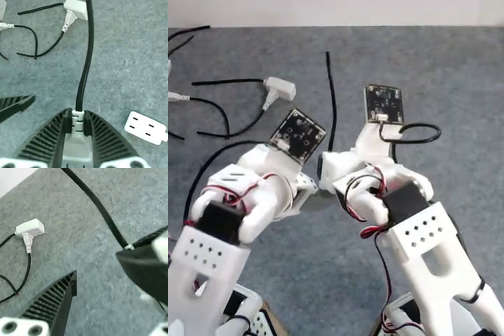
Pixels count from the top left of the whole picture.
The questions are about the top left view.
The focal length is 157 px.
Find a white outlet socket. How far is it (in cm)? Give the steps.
Pixel: (146, 127)
Edge pixels: (143, 139), (152, 119)
Size in pixels = sqrt((152 - 143)**2 + (139 - 119)**2) = 22 px
True size ~ 3.0 cm
Depth = focal length * true size / size in pixels = 157 * 3.0 / 22 = 21.4 cm
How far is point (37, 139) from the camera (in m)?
0.09
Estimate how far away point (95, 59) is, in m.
0.27
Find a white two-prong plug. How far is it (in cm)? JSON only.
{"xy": [75, 140], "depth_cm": 12.3}
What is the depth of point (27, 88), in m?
0.30
